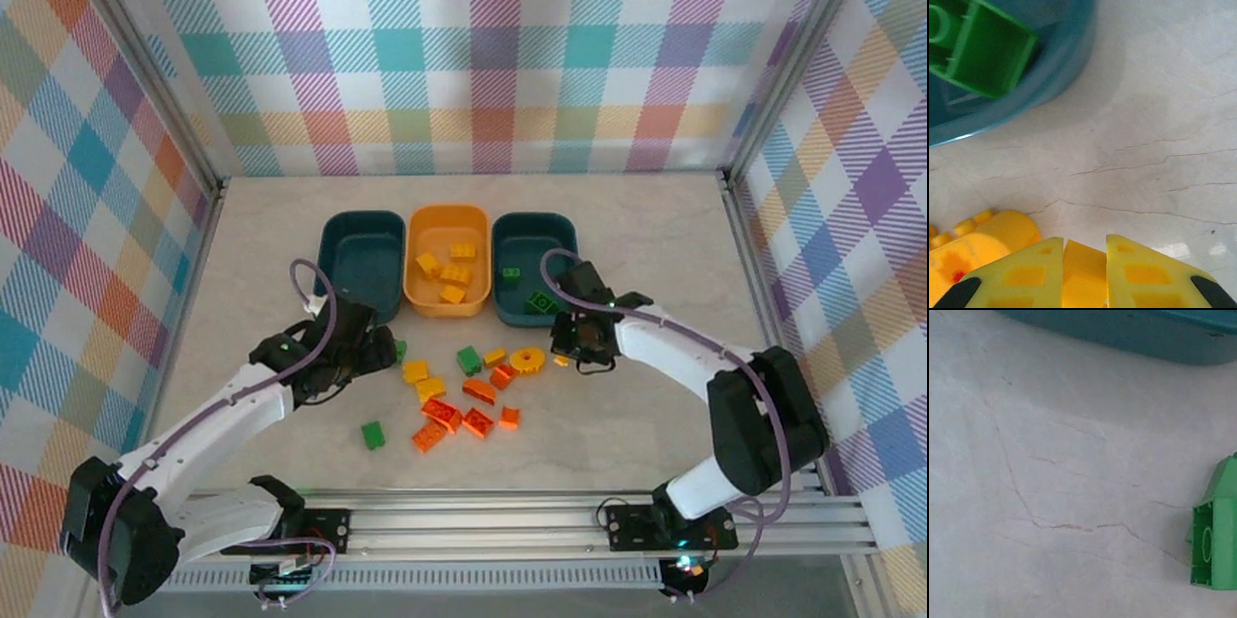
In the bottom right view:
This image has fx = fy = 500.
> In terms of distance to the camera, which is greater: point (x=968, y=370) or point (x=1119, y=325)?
point (x=968, y=370)
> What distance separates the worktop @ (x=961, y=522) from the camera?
20.6 cm
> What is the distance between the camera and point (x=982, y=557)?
20.4 cm
